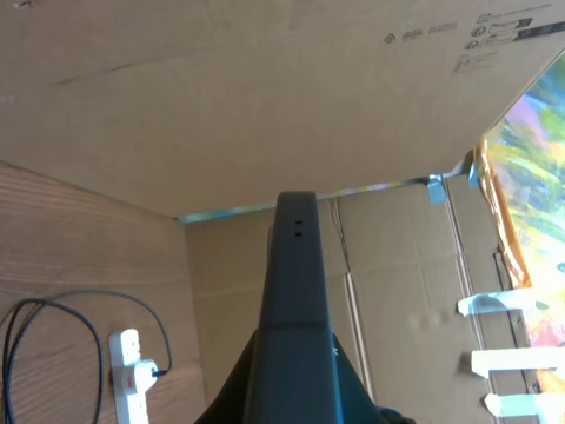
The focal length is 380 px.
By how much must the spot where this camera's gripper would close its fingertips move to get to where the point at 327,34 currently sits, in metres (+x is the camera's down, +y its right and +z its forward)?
(-0.210, 0.042, 0.283)

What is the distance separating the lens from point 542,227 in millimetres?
965

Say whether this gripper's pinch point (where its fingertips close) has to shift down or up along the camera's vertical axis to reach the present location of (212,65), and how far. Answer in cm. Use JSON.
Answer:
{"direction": "up", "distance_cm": 18.4}

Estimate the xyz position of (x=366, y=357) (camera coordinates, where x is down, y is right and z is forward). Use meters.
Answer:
(0.378, 0.219, 0.982)

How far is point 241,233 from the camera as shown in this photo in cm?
108.9

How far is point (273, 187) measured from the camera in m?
0.881

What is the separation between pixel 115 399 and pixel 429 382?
72.4 cm

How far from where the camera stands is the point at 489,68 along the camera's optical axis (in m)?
0.491

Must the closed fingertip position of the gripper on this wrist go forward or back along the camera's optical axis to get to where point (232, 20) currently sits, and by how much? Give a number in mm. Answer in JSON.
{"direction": "forward", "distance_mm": 244}

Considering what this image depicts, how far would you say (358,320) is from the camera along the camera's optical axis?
100.0 centimetres

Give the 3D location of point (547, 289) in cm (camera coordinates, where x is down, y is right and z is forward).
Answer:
(19.7, 67.9, 93.7)

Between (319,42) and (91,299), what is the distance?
0.549 m

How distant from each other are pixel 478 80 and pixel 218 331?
865 millimetres

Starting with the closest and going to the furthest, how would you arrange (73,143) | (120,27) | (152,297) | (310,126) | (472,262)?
(120,27)
(73,143)
(310,126)
(152,297)
(472,262)

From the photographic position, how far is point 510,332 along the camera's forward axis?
93.4 centimetres

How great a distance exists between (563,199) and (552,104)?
27.2 cm

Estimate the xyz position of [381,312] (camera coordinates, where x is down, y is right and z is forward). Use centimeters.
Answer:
(26.5, 26.2, 99.3)

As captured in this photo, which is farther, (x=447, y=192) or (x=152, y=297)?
(x=447, y=192)

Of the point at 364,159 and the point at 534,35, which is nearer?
the point at 534,35

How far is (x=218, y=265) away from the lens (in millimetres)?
1085

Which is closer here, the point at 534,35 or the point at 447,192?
the point at 534,35

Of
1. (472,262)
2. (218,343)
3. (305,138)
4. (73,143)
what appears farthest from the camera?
(218,343)

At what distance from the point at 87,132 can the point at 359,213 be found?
2.385 feet

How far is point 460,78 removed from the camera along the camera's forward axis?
508 mm

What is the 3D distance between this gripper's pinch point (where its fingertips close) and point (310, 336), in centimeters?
2.3

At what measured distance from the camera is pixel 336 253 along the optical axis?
1038 mm

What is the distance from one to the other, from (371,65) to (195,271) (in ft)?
2.662
